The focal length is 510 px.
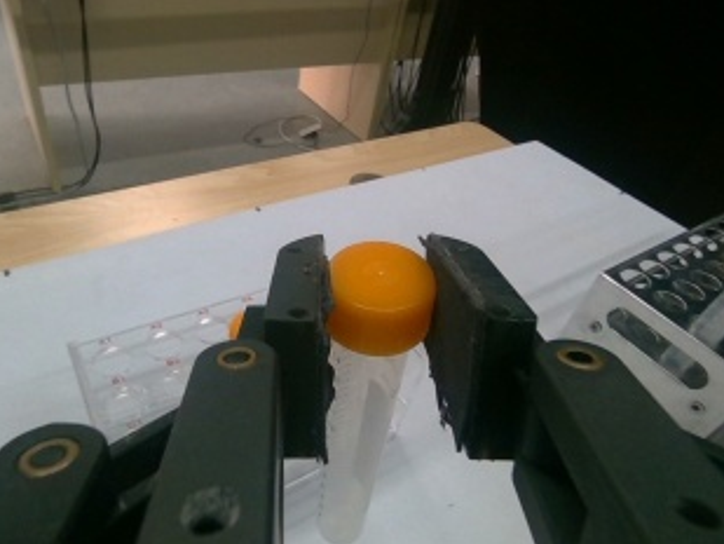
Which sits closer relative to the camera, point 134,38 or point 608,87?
point 608,87

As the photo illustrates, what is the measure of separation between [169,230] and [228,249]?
0.053 m

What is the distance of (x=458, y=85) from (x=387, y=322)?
1.638 metres

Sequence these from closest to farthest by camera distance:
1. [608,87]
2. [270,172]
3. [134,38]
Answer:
[270,172], [608,87], [134,38]

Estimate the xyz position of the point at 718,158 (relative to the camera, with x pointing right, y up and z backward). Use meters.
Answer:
(0.678, 0.217, -1.020)

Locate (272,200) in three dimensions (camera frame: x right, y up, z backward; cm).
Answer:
(-8.8, 7.0, -49.5)

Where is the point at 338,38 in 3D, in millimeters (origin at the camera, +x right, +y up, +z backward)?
(-80, 769, -1672)

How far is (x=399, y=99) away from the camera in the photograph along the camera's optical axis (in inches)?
76.63

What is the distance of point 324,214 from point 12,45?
4.504ft

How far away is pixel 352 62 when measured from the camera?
5.776ft

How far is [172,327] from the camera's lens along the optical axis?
24.3cm

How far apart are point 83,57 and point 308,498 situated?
1.394 meters

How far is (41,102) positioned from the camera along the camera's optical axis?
1.327m

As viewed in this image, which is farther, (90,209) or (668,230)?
(668,230)

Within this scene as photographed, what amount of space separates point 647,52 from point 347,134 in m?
1.238

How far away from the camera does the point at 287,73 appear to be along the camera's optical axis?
2.516 m

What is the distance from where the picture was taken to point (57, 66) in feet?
4.136

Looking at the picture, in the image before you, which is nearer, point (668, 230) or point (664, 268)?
point (664, 268)

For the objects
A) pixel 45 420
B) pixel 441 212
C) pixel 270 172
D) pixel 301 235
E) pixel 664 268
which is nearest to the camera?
pixel 45 420

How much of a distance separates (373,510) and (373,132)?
1.868m

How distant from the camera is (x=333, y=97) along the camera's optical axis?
7.107 feet

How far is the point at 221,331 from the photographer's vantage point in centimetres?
24.7

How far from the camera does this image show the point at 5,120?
1.747 m
